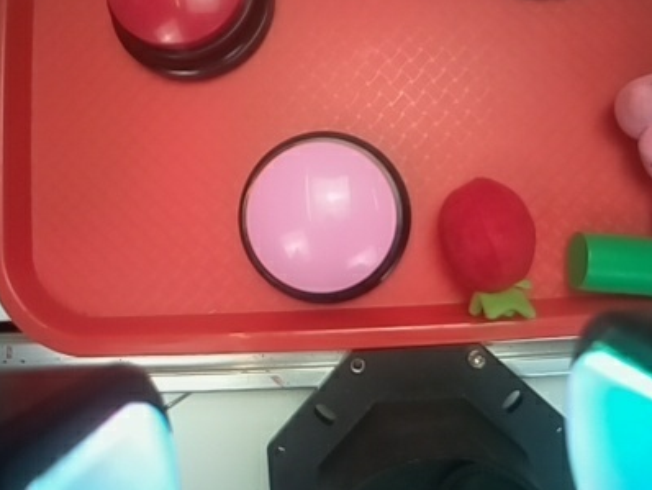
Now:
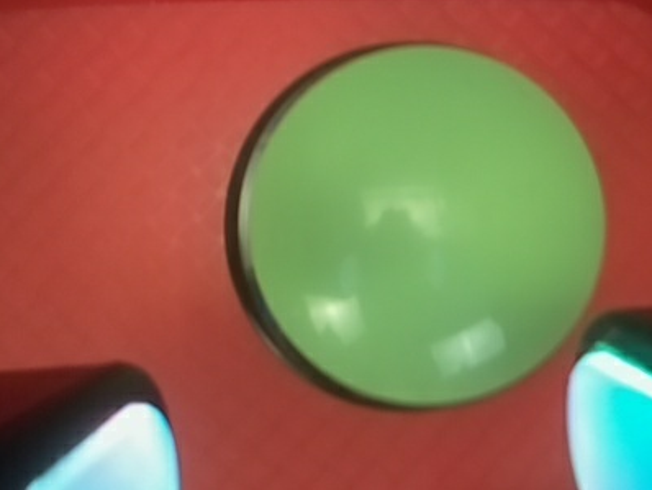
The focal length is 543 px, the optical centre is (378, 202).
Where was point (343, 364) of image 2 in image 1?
out of view
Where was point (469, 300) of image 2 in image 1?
out of view
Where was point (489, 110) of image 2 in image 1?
out of view
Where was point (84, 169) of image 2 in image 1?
out of view
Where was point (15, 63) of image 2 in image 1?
out of view
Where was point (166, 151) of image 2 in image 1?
out of view
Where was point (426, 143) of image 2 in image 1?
out of view
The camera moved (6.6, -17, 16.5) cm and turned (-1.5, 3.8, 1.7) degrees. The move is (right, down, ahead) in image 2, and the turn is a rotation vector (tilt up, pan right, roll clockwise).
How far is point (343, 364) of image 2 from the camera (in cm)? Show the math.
In image 1: out of view, so can't triangulate
Estimated depth ~ 10.3 cm
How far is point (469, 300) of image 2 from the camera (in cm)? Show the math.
In image 1: out of view, so can't triangulate
Estimated depth ~ 10.6 cm
